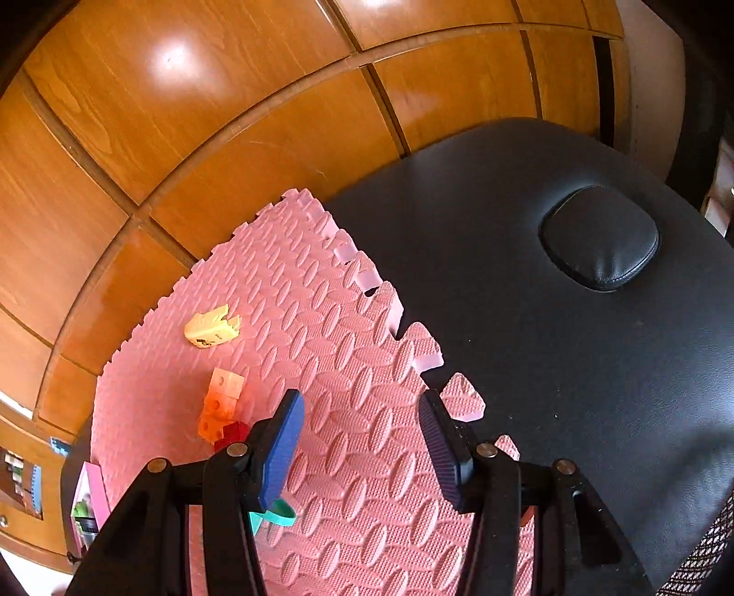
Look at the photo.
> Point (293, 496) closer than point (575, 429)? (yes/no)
no
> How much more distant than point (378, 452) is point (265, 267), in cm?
approximately 14.0 centimeters
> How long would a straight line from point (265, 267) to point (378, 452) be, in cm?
approximately 22.6 centimeters
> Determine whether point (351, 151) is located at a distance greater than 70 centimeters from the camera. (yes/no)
no
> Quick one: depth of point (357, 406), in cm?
approximately 17.3 centimeters
